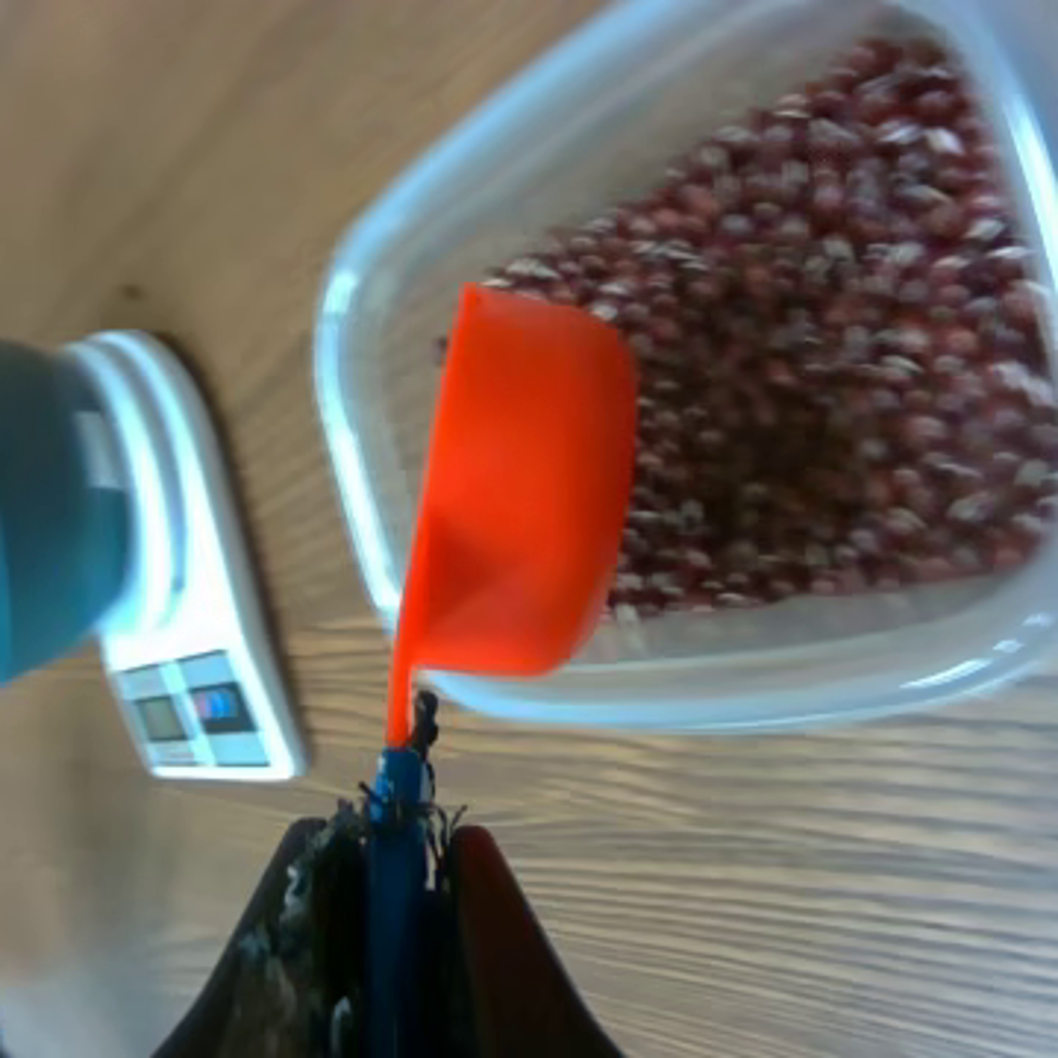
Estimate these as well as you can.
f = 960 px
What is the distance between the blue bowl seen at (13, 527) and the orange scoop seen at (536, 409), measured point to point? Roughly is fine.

11 inches

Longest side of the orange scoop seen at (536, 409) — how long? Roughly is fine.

2 inches

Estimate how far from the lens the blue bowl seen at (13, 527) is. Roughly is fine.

15 inches

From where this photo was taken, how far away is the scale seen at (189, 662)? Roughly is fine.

17 inches

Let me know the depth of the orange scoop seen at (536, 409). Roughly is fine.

5 inches

